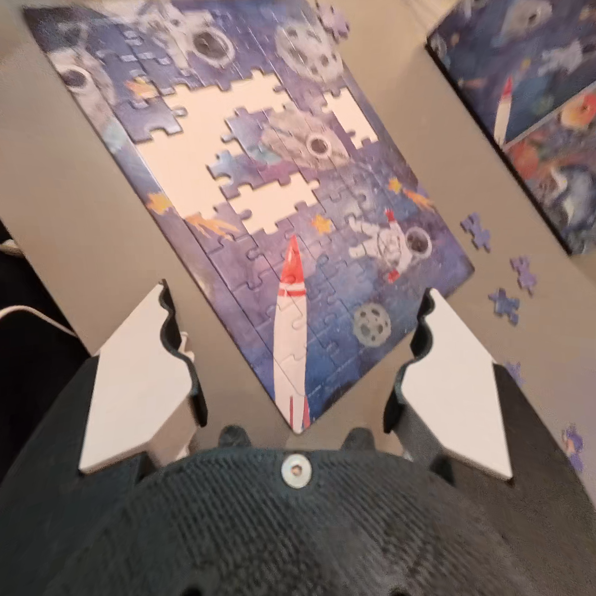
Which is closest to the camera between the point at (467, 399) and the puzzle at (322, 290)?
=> Pretty sure it's the point at (467, 399).
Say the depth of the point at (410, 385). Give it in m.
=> Roughly 0.072 m from the viewpoint.
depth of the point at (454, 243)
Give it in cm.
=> 23.2 cm or so.
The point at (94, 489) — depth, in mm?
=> 50 mm.
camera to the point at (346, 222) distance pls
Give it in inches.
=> Its depth is about 7.7 in.
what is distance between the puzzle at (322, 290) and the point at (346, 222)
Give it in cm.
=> Close to 6.1 cm.
